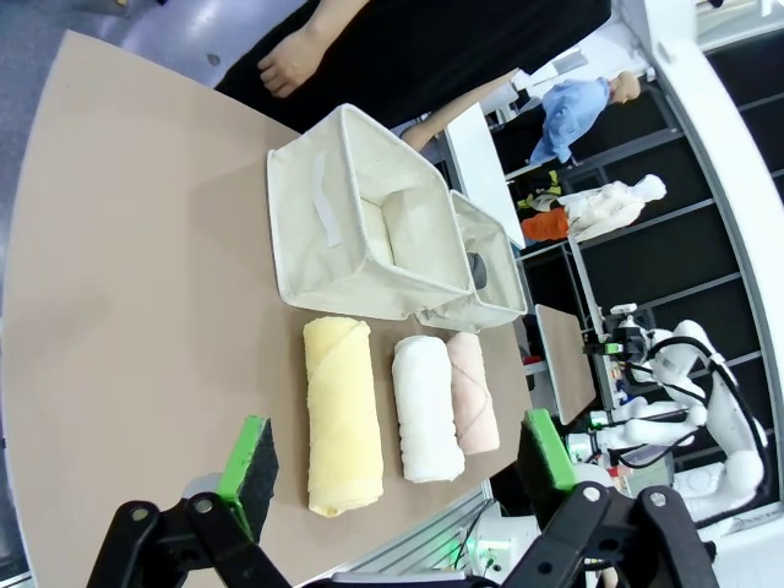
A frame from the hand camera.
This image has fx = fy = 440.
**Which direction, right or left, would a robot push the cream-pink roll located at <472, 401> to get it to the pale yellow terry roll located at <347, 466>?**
Left

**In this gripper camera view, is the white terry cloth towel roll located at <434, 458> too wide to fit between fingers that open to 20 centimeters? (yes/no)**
No

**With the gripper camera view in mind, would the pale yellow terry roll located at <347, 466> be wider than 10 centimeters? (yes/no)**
No

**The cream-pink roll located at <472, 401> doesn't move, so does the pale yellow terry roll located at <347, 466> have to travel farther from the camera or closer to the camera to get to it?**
Farther

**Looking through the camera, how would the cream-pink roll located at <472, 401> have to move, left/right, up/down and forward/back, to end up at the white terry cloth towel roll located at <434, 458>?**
Left 8.1 centimeters, then down 4.0 centimeters, then back 16.8 centimeters

